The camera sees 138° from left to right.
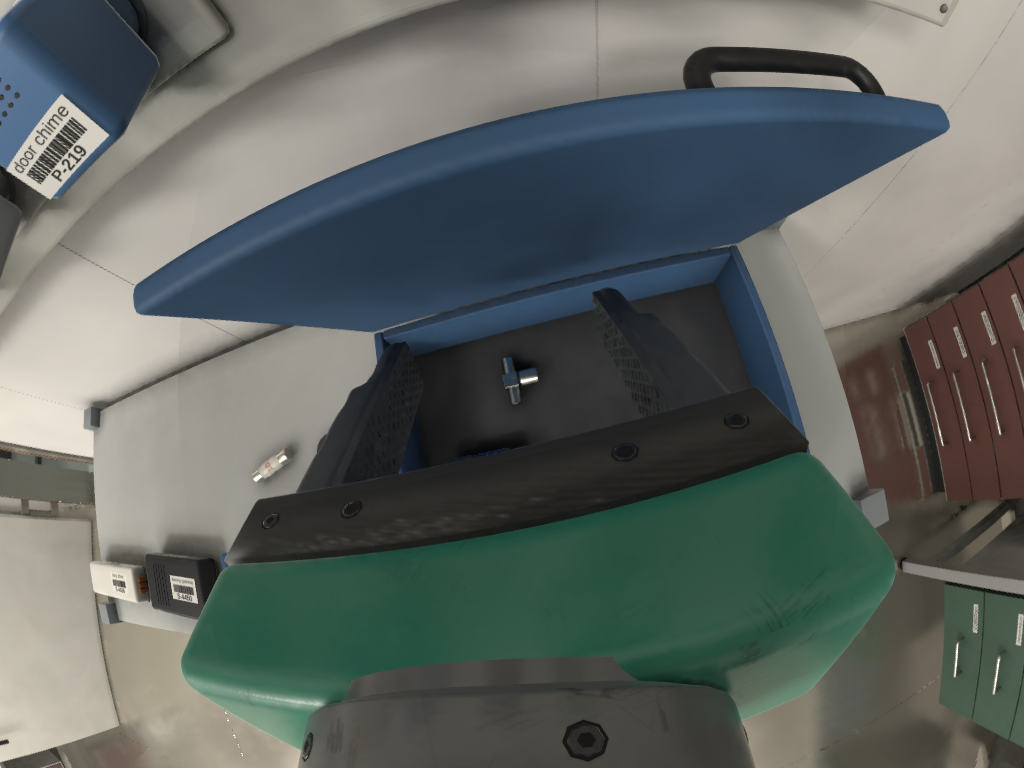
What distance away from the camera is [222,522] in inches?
14.80

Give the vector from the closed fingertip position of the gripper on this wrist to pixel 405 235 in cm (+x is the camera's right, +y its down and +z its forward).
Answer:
(-3.0, -2.7, -6.0)

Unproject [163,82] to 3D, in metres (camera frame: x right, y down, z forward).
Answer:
(-0.131, -0.113, 0.091)

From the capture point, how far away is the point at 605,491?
0.062m

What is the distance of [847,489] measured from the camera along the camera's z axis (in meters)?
0.294

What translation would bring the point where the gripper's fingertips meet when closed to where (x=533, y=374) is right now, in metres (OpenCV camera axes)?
(0.020, 0.012, 0.151)

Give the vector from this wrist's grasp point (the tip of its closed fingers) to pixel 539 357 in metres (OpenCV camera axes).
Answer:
(0.026, -0.003, 0.167)

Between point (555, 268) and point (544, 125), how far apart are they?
0.162 meters

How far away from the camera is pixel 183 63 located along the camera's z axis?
85 millimetres

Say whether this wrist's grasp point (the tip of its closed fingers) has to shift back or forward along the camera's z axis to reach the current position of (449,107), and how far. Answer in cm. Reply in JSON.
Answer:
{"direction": "forward", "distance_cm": 3.9}

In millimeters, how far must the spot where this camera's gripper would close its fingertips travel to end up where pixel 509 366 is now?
158

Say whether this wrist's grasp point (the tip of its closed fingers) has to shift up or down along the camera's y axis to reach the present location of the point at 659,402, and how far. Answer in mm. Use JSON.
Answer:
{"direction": "down", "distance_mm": 24}

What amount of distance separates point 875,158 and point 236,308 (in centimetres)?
26.3

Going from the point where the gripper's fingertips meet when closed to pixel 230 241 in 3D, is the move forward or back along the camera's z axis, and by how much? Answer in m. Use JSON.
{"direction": "back", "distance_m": 0.090}

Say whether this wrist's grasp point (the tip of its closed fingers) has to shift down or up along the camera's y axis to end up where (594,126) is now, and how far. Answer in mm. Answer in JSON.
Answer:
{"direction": "up", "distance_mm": 41}

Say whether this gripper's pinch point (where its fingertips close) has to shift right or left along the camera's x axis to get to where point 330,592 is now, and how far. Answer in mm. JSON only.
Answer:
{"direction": "left", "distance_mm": 24}

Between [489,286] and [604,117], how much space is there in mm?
173

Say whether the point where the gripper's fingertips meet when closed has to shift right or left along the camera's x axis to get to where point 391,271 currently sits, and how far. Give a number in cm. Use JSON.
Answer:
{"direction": "left", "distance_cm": 4.5}

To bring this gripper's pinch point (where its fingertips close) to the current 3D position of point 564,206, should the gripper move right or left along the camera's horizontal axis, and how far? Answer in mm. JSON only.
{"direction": "right", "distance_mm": 21}

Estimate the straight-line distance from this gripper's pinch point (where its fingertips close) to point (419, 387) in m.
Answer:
0.043
